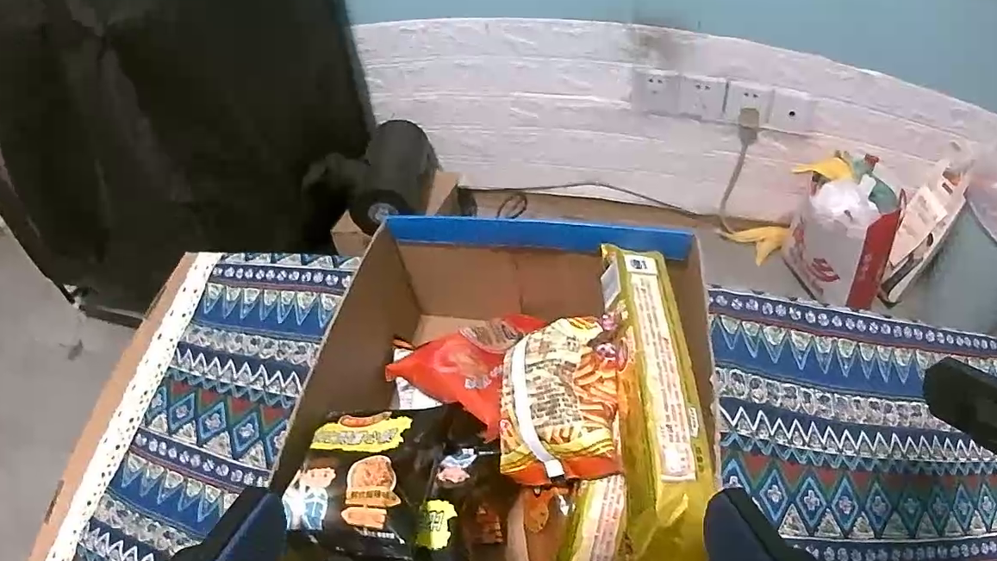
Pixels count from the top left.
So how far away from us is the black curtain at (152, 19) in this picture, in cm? 41.5 centimeters.
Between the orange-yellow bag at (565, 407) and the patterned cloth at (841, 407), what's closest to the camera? The orange-yellow bag.
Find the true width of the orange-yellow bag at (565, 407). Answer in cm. 6.0 centimeters.
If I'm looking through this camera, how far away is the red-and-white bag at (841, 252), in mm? 710 millimeters.
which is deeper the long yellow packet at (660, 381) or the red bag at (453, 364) The red bag.
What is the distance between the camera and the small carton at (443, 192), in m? 0.985 meters.
